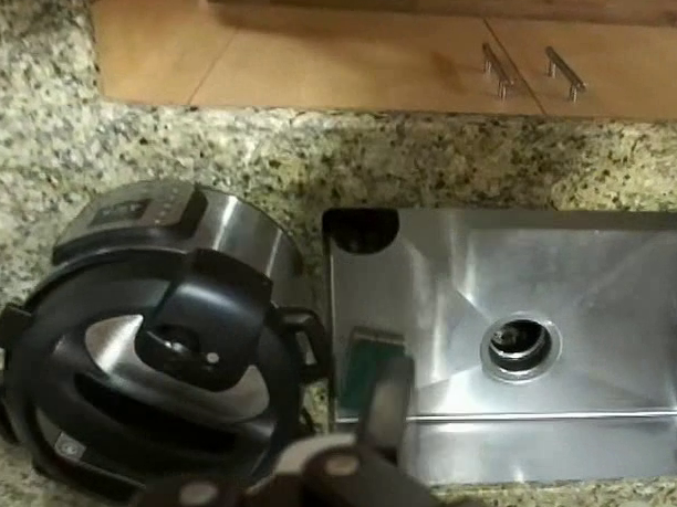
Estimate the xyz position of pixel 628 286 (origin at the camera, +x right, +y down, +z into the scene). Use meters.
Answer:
(0.393, 0.043, 1.055)

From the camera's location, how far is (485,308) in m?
1.074

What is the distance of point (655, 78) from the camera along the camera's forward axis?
1.024 meters

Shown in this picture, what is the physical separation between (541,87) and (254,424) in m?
0.534

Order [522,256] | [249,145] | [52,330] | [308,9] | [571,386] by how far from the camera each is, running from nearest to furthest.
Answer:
[52,330] < [249,145] < [522,256] < [571,386] < [308,9]

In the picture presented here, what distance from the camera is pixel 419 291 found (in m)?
1.064

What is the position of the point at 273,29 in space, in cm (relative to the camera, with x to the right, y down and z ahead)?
(-9.2, -34.0, 130.0)

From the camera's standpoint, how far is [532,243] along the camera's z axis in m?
1.030

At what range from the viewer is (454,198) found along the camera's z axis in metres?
0.838

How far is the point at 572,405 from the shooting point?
1140 millimetres

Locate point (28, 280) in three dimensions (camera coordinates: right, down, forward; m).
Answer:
(-0.307, 0.029, 0.894)

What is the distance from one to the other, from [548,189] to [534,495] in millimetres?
439

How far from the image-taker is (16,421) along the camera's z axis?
66.9 cm

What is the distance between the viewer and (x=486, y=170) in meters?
0.824

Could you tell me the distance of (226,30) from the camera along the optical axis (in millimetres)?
1276

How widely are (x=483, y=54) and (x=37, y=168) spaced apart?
2.008 feet

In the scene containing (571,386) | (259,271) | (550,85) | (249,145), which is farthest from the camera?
(571,386)

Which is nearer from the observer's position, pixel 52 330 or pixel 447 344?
pixel 52 330

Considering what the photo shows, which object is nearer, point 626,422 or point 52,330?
point 52,330

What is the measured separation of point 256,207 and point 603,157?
13.87 inches

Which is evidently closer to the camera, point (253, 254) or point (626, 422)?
point (253, 254)

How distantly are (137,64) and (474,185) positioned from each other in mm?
402

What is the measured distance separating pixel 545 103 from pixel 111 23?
46.4cm
